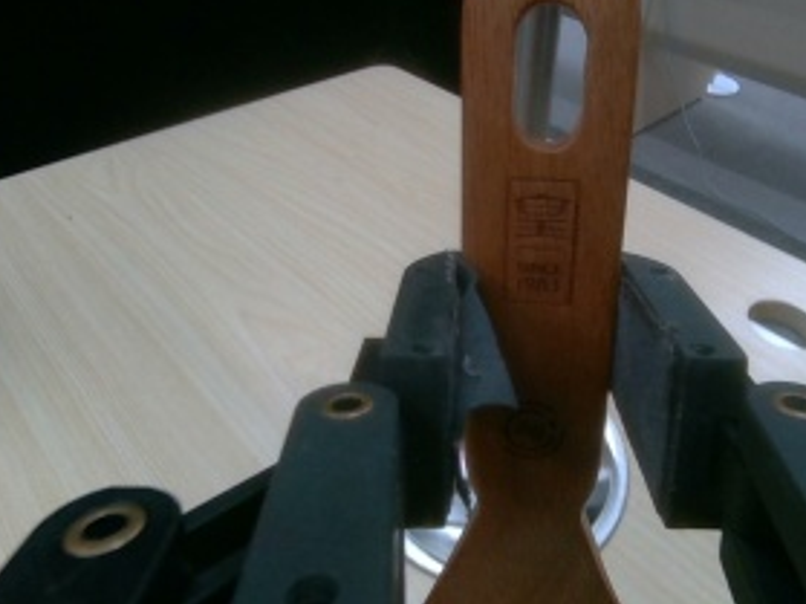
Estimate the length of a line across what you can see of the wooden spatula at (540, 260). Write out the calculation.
Physical span ≈ 2.2 cm
Opposite edges: (469, 258), (616, 264)
Span in pixels = √((616 − 469)² + (264 − 258)²) = 147 px
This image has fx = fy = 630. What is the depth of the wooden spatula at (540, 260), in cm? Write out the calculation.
Depth = focal length × physical span ÷ span in pixels = 630 × 2.2 ÷ 147 = 9.4 cm
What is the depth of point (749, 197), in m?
1.41
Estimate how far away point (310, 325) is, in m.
0.42
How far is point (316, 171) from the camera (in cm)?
56.7
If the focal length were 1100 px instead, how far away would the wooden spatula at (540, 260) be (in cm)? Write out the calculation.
Depth = focal length × physical span ÷ span in pixels = 1100 × 2.2 ÷ 147 = 16.5 cm
